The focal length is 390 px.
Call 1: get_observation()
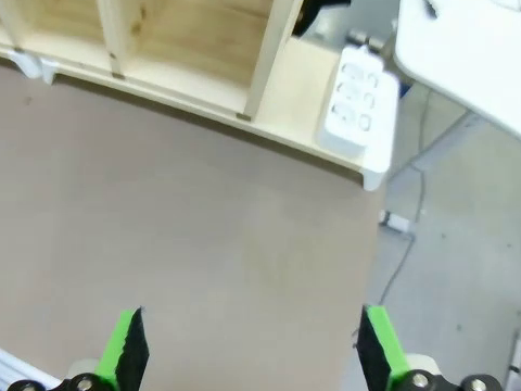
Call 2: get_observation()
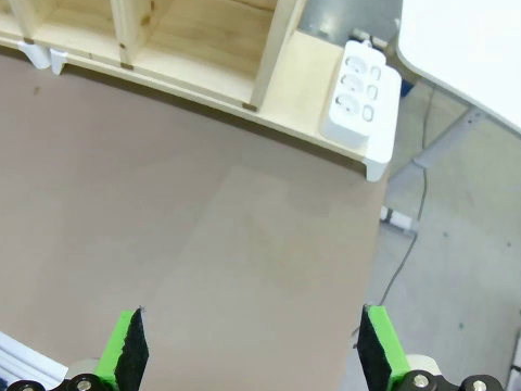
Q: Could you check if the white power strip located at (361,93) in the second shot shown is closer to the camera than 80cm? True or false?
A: True.
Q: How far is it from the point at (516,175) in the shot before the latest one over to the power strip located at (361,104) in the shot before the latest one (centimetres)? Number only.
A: 188.9
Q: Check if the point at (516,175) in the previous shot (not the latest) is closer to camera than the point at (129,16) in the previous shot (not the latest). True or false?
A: False.
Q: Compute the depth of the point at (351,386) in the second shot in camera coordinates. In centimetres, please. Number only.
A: 134.9
